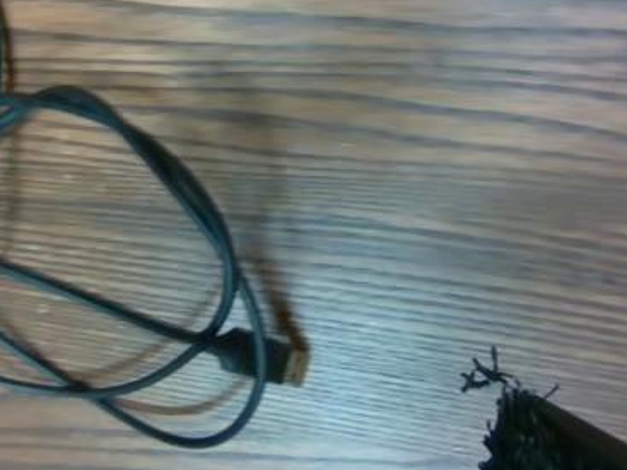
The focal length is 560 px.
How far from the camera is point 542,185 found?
173 millimetres

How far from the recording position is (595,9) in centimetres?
15.4

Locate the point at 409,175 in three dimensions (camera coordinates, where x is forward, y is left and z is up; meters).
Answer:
(0.175, -0.028, 0.018)

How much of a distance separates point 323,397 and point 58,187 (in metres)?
0.12

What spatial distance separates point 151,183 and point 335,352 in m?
0.09

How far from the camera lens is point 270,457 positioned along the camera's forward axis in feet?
0.74

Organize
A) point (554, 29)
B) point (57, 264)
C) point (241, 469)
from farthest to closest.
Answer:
point (241, 469), point (57, 264), point (554, 29)

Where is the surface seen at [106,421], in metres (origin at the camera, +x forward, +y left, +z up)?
(0.227, 0.088, -0.079)

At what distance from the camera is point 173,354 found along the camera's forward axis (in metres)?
0.21

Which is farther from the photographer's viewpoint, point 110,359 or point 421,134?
point 110,359

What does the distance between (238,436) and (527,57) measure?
16.9 cm

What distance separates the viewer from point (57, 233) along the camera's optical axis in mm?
194

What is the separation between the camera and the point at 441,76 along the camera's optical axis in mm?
163

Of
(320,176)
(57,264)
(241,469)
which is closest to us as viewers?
(320,176)

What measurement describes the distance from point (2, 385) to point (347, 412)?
0.15 m

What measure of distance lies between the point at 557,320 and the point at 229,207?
0.363 ft

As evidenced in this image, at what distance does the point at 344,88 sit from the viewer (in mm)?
167

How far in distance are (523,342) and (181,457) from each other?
0.14 metres

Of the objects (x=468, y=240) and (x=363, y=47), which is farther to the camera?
(x=468, y=240)

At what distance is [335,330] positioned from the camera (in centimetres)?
19.9

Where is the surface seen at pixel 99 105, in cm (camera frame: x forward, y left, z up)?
(17.4, 7.1, 4.3)

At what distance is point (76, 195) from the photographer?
7.39 inches

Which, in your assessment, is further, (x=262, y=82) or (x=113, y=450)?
(x=113, y=450)
